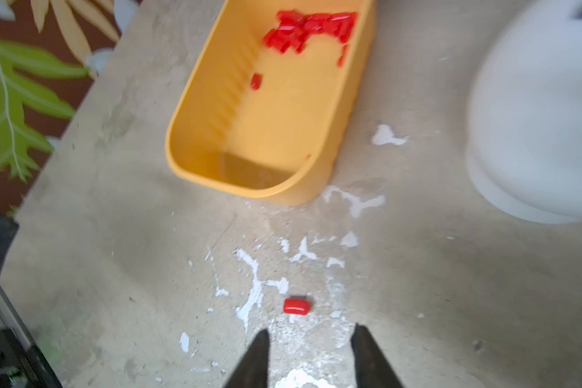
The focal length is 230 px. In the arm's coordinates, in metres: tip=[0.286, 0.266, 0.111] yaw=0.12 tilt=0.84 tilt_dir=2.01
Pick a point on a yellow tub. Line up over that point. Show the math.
Yellow tub: pixel (253, 144)
Going straight down, the gripper lands at: (354, 317)
Error right in the image ≈ -0.102 m
Error up in the image ≈ 0.162 m
Image right, in the arm's axes = (cos(yaw), sin(yaw)) = (cos(0.12), sin(0.12)) = (0.993, 0.120)
Image up, in the arm's axes = (-sin(yaw), cos(yaw)) = (-0.120, 0.993)
Move = error right × image right + error up × image up = -0.102 × (0.993, 0.120) + 0.162 × (-0.120, 0.993) = (-0.121, 0.149) m
Target = tip + move = (0.286, 0.266) + (-0.121, 0.149) = (0.165, 0.415) m
Length of the move = √((-0.121)² + 0.149²) = 0.192 m
Lined up already (within 0.02 m)? 0.192 ≥ 0.02, so no
